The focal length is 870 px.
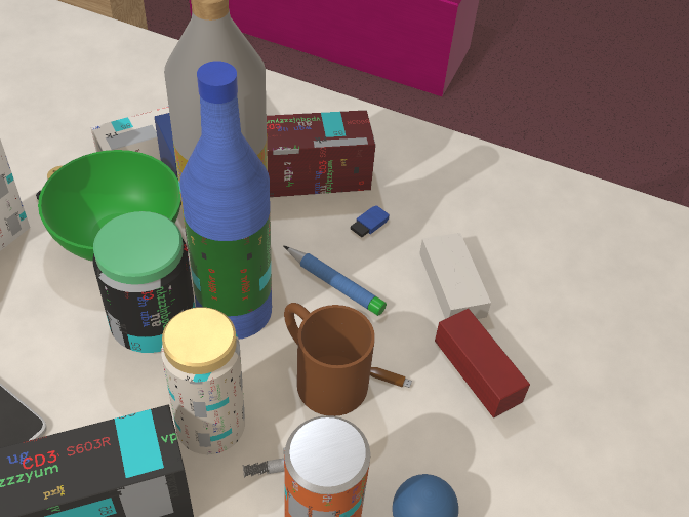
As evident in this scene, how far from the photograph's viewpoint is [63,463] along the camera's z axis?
0.680 m

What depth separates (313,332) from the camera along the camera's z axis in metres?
0.819

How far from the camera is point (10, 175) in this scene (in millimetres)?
889

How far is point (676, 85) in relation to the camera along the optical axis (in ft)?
8.300

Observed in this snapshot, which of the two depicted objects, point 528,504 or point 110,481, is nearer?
point 110,481

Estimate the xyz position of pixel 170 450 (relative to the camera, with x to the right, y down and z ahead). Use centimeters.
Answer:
(-13.6, 15.1, 69.0)

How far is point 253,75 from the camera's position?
0.759 meters

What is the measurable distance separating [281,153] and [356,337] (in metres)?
0.240

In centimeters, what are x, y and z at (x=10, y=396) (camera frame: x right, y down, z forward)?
(-30.5, 12.6, 81.1)

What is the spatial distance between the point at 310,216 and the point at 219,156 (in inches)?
11.25

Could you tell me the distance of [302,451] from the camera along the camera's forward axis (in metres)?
0.664

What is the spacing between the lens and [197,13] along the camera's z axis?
28.23 inches

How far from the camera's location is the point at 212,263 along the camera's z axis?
783mm

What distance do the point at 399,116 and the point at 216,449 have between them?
51.0 cm

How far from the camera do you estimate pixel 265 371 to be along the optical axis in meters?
0.851

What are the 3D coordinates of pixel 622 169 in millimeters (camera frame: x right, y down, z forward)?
(742, -237, 2284)

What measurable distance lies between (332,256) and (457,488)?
0.957ft

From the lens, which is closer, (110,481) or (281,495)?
(110,481)

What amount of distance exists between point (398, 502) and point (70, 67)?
2.357ft

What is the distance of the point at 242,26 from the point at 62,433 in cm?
202.0
